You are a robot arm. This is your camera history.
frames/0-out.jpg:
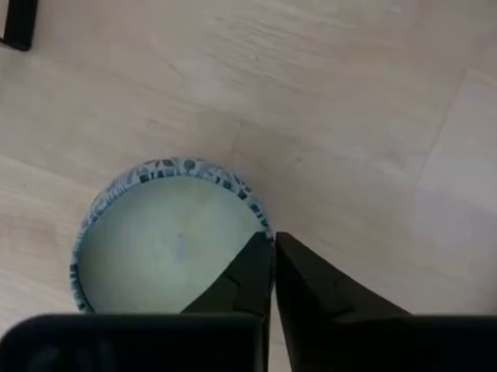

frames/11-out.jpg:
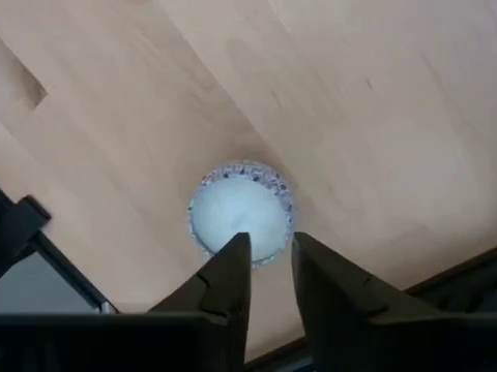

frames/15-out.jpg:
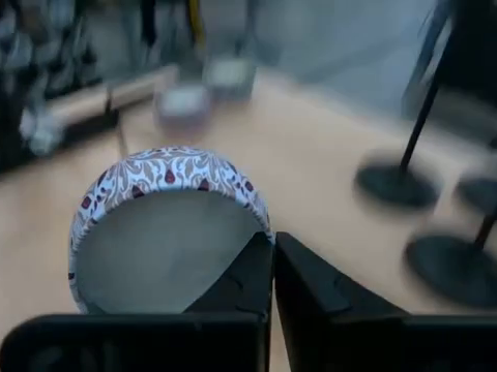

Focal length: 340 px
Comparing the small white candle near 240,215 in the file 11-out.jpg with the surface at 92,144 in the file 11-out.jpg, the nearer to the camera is the small white candle near 240,215 in the file 11-out.jpg.
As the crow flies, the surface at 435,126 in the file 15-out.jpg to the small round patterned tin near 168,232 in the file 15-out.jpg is 2375 mm.
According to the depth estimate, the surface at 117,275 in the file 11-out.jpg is 261 mm from the camera.
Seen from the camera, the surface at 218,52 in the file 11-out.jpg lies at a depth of 189 mm.
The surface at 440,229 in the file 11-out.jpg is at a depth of 206 mm.
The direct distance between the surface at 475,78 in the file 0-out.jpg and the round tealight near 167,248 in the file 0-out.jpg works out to 126 mm.
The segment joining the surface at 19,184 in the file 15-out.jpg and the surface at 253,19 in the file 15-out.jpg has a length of 3071 mm.
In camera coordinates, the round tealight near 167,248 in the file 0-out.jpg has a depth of 100 mm.
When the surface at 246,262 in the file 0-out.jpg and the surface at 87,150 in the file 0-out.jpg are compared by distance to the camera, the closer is the surface at 246,262 in the file 0-out.jpg.
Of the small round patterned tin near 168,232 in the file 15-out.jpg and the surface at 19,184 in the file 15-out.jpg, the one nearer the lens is the small round patterned tin near 168,232 in the file 15-out.jpg.
